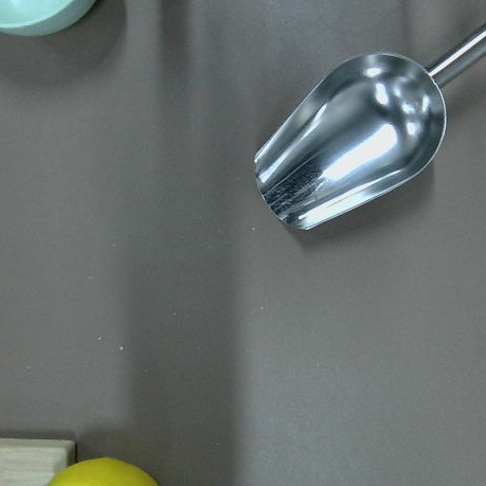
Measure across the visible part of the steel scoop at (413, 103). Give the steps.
Actual span ≈ 7.9 cm
Edges: (364, 55), (443, 133)
Span in pixels = √((443 − 364)² + (133 − 55)²) = 111 px
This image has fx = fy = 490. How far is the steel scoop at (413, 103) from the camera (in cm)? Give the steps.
Distance from the camera = focal length × actual span / span in pixels = 490 × 7.9 / 111 = 34.9 cm
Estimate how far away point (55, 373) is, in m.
0.394
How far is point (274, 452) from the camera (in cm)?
37.7
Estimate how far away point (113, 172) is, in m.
0.398
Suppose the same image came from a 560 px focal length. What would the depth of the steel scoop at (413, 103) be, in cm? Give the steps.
Distance from the camera = focal length × actual span / span in pixels = 560 × 7.9 / 111 = 39.9 cm
